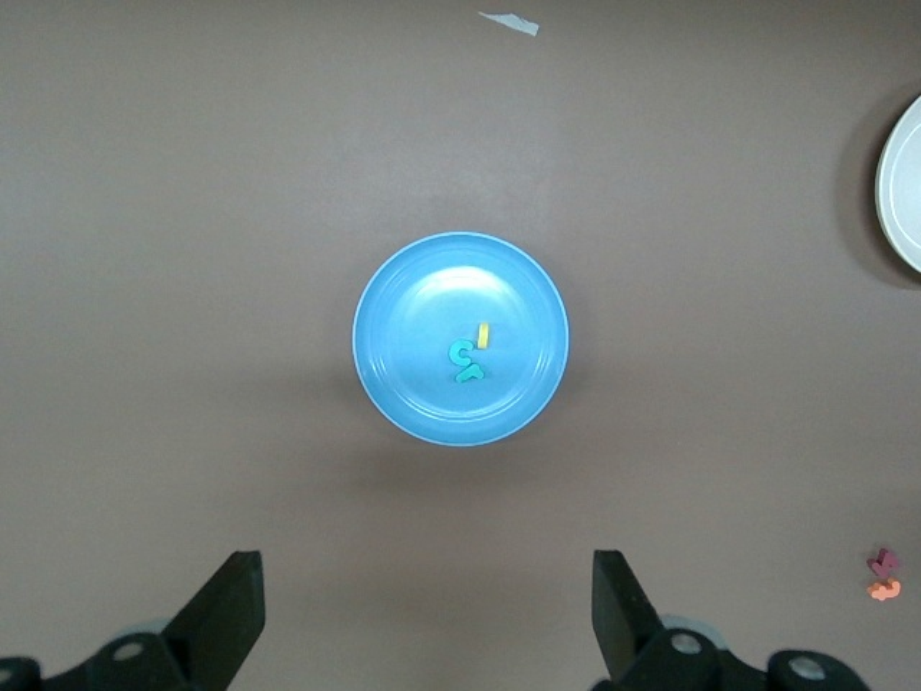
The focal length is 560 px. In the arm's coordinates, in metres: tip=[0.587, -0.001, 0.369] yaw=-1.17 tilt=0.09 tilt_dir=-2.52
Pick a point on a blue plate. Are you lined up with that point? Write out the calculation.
Blue plate: pixel (462, 327)
Where the gripper would land: (446, 350)
Offset right in the picture ≈ 0.016 m
Offset up in the picture ≈ 0.022 m
Picture right, in the arm's axes = (cos(yaw), sin(yaw)) = (cos(-1.17), sin(-1.17)) = (0.390, -0.921)
Picture up, in the arm's axes = (-sin(yaw), cos(yaw)) = (0.921, 0.390)
Move = offset right * picture right + offset up * picture up = 0.016 * (0.390, -0.921) + 0.022 * (0.921, 0.390) = (0.027, -0.006) m
Target = tip + move = (0.587, -0.001) + (0.027, -0.006) = (0.614, -0.007) m
Length of the move = sqrt(0.027^2 + (-0.006)^2) = 0.028 m
Lined up (within 0.02 m)? 0.028 >= 0.02, so no
